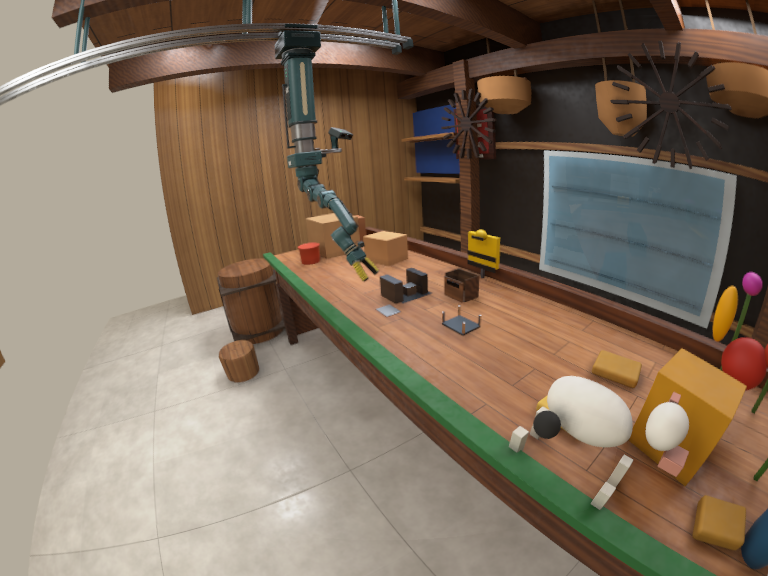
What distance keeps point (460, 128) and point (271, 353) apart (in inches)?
126.38

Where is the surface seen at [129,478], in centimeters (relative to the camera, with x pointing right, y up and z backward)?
(-164.5, -123.2, -135.0)

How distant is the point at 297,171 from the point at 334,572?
209.5cm

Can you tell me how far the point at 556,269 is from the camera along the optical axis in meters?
2.86

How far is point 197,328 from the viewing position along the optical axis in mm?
3304

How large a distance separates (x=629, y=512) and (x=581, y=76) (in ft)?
11.47

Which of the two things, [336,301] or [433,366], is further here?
[336,301]

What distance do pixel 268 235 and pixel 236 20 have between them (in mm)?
2637

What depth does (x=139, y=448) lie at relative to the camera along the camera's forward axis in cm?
160.5

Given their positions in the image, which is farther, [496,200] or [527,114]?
[496,200]

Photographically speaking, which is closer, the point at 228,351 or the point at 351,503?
the point at 351,503

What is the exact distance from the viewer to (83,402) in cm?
194.2

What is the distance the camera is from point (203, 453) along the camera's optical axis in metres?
1.66

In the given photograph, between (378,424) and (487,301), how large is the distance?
1.05 m

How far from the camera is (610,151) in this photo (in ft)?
7.58

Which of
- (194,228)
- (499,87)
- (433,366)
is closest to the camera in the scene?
(433,366)

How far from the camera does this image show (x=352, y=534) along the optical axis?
1.21m

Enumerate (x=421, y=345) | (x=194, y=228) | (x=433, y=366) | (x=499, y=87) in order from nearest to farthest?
(x=433, y=366)
(x=421, y=345)
(x=499, y=87)
(x=194, y=228)

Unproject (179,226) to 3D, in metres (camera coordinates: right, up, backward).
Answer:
(-2.457, 0.739, -3.275)

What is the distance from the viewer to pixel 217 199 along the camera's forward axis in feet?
11.30

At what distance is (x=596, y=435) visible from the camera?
479 mm

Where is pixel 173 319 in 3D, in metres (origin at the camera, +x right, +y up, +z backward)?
(-2.748, -0.411, -3.562)

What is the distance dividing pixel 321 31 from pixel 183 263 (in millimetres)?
3118
